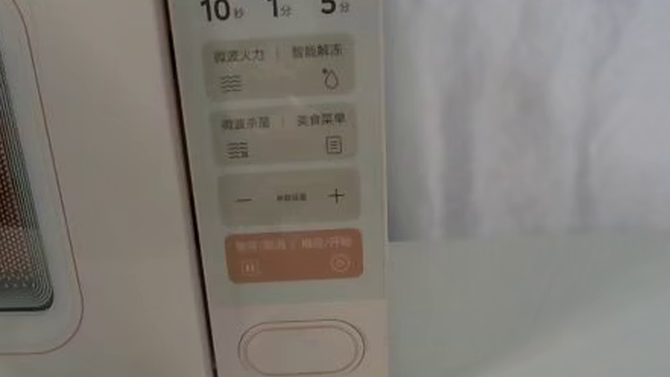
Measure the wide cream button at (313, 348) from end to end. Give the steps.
True span ≈ 5.5 cm
Endpoints: (242, 351), (362, 347)
Apparent span = √((362 - 242)² + (351 - 347)²) = 120 px
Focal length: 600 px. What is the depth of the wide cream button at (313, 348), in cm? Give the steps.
Depth = focal length × true span / apparent span = 600 × 5.5 / 120 = 27.5 cm
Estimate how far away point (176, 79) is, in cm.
23.8
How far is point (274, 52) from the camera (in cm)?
22.7
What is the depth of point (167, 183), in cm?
24.5
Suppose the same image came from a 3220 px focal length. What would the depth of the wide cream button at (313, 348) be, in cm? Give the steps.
Depth = focal length × true span / apparent span = 3220 × 5.5 / 120 = 147.6 cm
